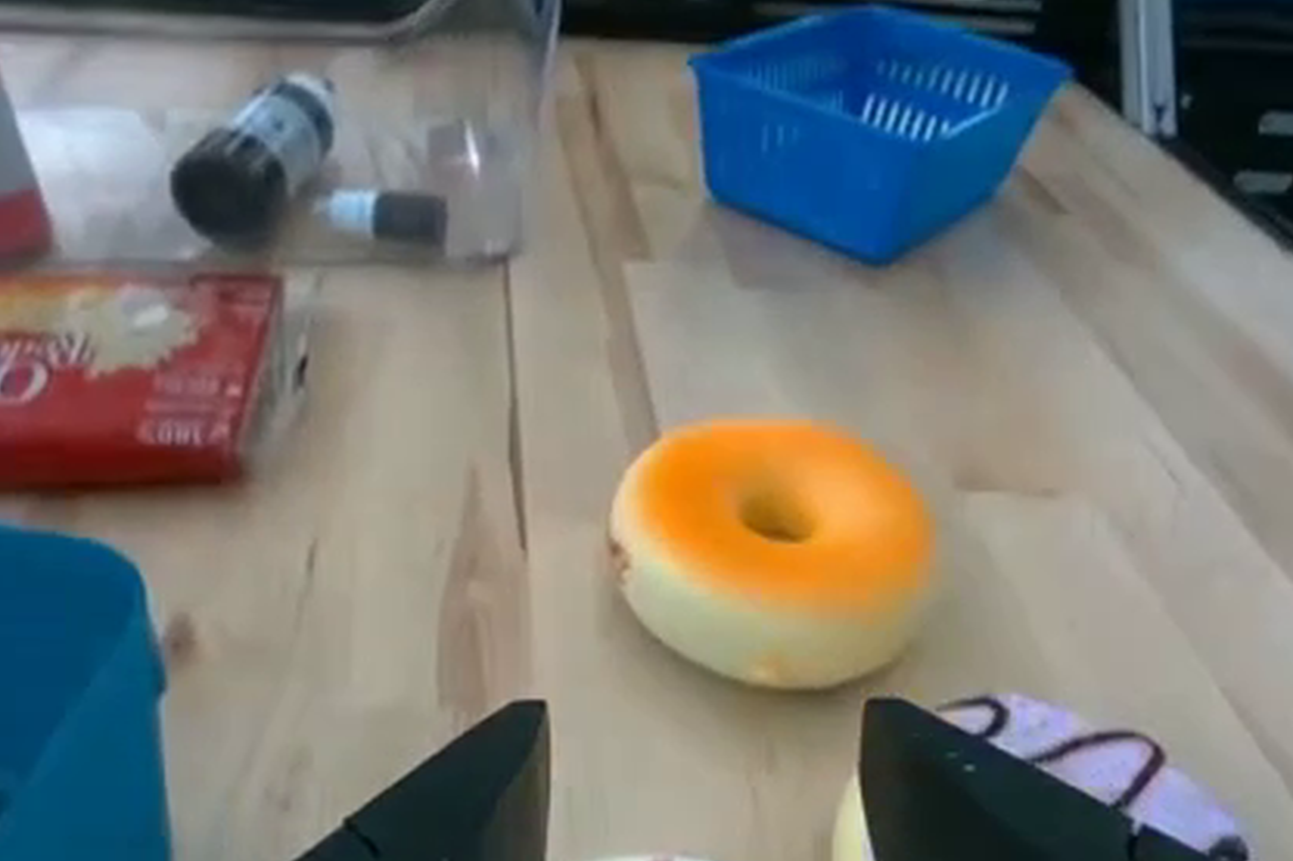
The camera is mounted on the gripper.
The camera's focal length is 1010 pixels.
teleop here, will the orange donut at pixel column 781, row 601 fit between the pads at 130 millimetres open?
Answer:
yes
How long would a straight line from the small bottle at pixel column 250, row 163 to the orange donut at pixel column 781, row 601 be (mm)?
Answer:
249 millimetres
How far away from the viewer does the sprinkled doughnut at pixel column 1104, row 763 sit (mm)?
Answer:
200 millimetres
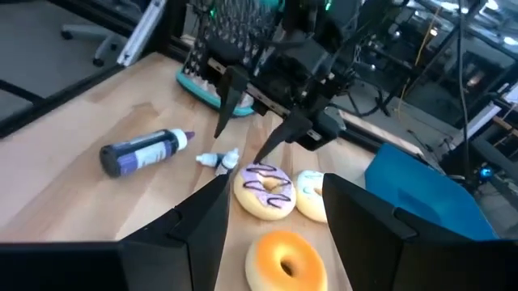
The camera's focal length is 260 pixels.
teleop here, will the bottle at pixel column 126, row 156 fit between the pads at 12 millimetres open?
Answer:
no
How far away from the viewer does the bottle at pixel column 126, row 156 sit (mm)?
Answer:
259 millimetres
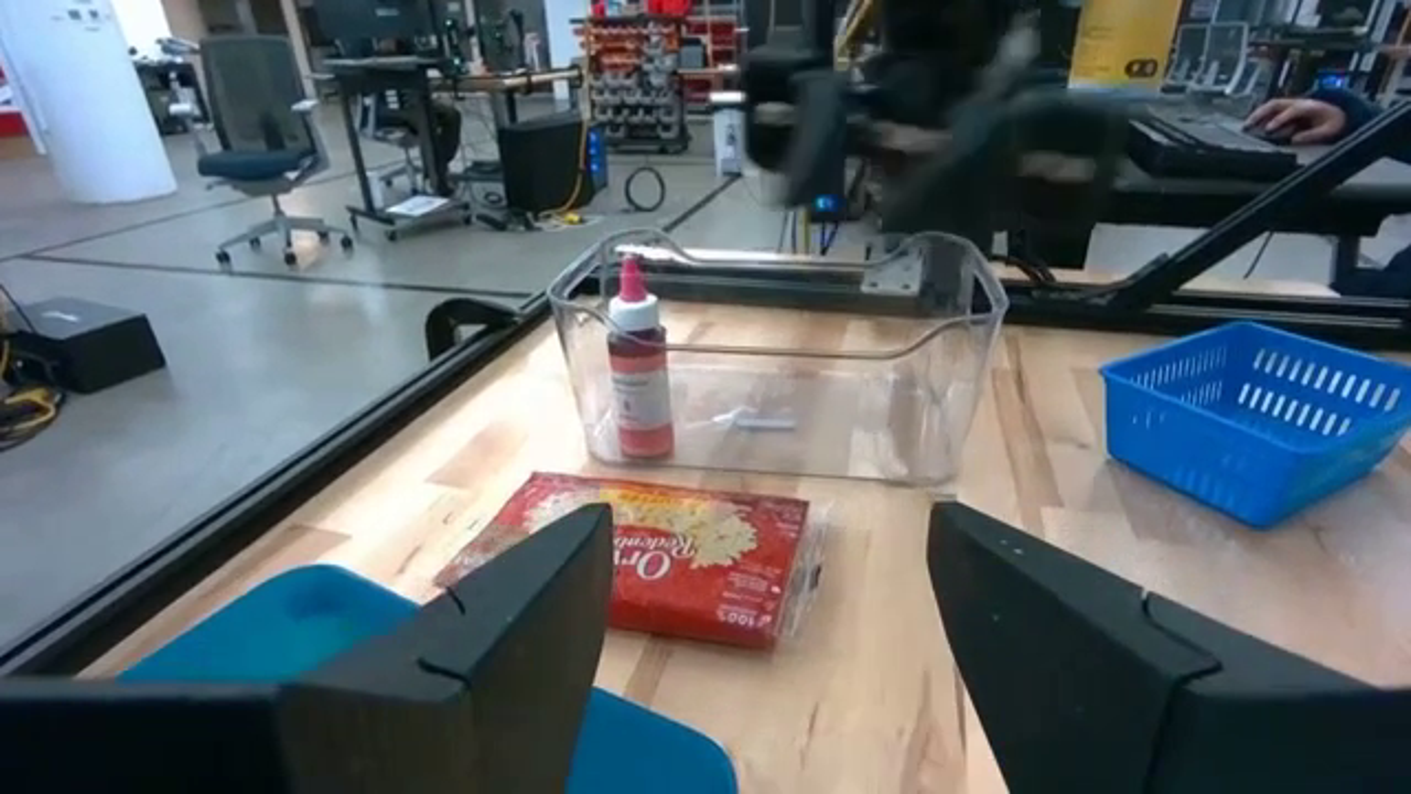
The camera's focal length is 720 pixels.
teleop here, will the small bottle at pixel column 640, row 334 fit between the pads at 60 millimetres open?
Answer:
yes
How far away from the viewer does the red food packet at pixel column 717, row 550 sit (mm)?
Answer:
330 millimetres
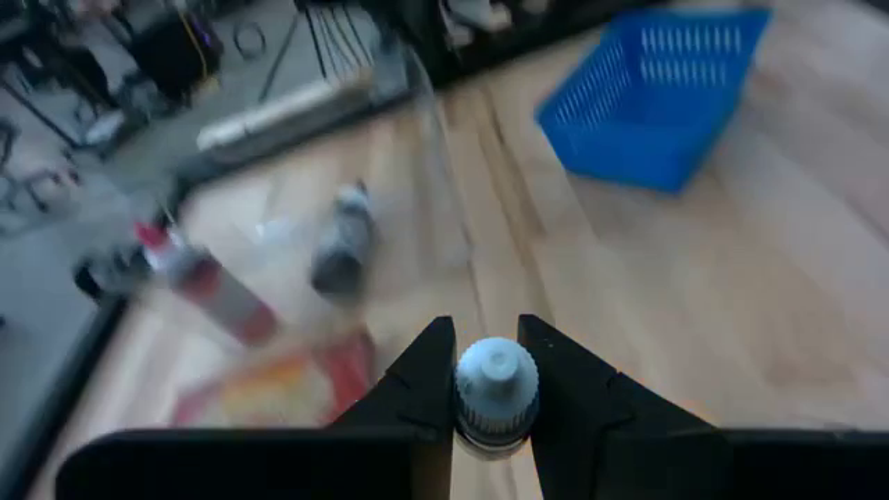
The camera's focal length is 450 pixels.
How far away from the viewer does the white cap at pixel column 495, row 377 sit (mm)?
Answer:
72 millimetres
